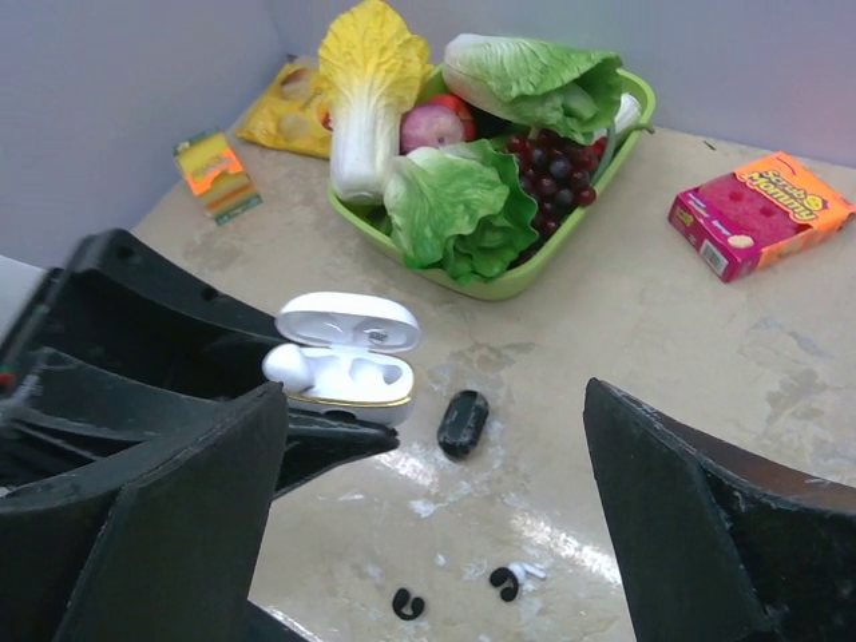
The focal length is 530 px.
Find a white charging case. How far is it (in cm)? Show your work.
Position in the image: (352, 333)
Opposite edges: (337, 415), (353, 294)
Apparent span = √((353 - 337)² + (415 - 294)²) = 122 px
Actual span ≈ 4.4 cm
Depth = focal length × actual span / apparent span = 530 × 4.4 / 122 = 19.1 cm
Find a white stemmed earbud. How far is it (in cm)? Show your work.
Position in the image: (286, 367)
Opposite edges: (277, 348), (299, 393)
Apparent span = √((299 - 277)² + (393 - 348)²) = 50 px
Actual span ≈ 1.8 cm
Depth = focal length × actual span / apparent span = 530 × 1.8 / 50 = 19.1 cm
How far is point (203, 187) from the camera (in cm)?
67.6
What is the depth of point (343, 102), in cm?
56.1
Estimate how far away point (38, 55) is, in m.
0.593
